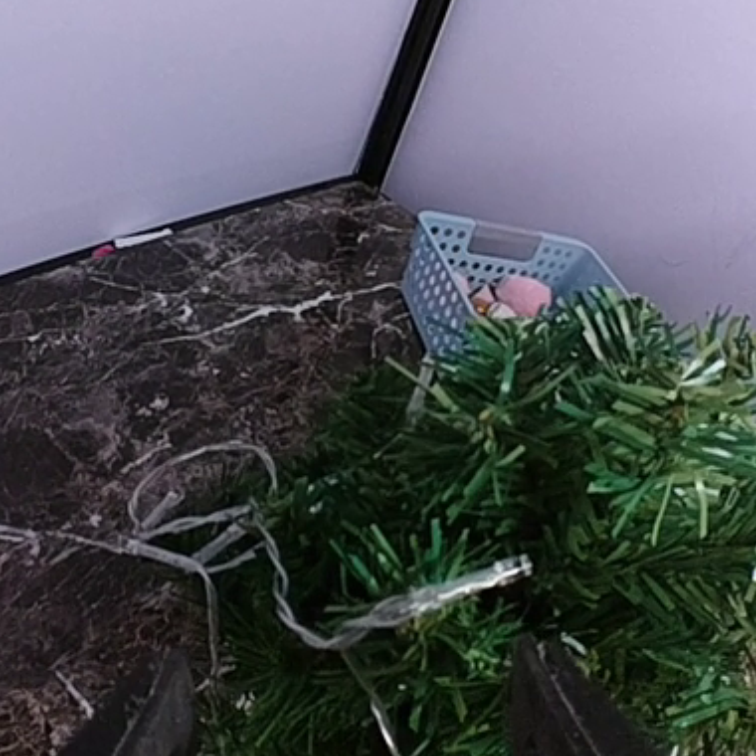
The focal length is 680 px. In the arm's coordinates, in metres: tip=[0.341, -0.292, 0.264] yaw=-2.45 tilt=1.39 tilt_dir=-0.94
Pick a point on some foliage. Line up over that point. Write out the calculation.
Foliage: pixel (589, 440)
Where the gripper would land: below the picture
Offset right in the picture ≈ 0.040 m
Offset up in the picture ≈ 0.041 m
Picture right, in the arm's axes = (cos(yaw), sin(yaw)) = (cos(-2.45), sin(-2.45)) = (-0.770, -0.638)
Picture up, in the arm's axes = (-sin(yaw), cos(yaw)) = (0.638, -0.770)
Move = offset right × picture right + offset up × picture up = 0.040 × (-0.770, -0.638) + 0.041 × (0.638, -0.770) = (-0.005, -0.057) m
Target = tip + move = (0.341, -0.292) + (-0.005, -0.057) = (0.336, -0.349) m
Length of the move = √((-0.005)² + (-0.057)²) = 0.057 m
Lined up already (within 0.02 m)? 0.057 ≥ 0.02, so no
